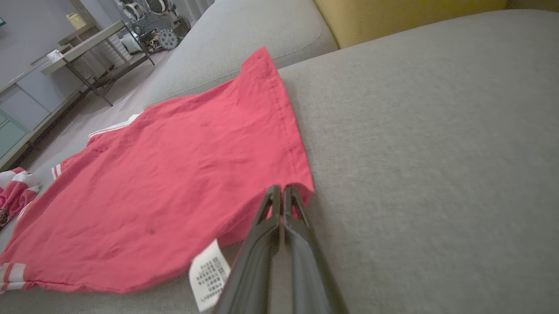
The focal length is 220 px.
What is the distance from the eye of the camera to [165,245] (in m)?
0.186

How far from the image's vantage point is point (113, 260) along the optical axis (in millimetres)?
195

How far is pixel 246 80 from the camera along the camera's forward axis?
283 mm

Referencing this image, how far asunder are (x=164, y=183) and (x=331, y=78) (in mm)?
236

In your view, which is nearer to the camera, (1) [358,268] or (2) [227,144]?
(1) [358,268]

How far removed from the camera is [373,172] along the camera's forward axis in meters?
0.172

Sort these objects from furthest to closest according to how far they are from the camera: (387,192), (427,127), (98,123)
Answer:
(98,123)
(427,127)
(387,192)

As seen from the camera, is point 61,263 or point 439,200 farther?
point 61,263

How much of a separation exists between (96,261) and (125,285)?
2.10 inches

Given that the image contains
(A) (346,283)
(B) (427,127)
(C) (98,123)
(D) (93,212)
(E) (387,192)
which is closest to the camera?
(A) (346,283)

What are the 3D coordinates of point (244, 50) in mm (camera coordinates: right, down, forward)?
(-88, -305, 528)

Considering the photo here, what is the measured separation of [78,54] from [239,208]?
2294 mm

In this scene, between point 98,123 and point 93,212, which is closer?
point 93,212

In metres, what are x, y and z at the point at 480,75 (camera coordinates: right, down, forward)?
(0.194, -0.096, 0.200)

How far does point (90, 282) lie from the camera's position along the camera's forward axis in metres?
0.186

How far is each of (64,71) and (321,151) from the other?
9.529ft

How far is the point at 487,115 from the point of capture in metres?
0.170

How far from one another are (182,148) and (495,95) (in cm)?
32.1

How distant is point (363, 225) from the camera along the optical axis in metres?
0.151

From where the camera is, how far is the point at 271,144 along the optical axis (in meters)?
0.216

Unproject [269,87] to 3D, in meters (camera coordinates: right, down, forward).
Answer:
(-0.013, -0.105, 0.261)

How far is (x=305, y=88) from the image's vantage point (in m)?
0.277

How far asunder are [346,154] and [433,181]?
6.8cm
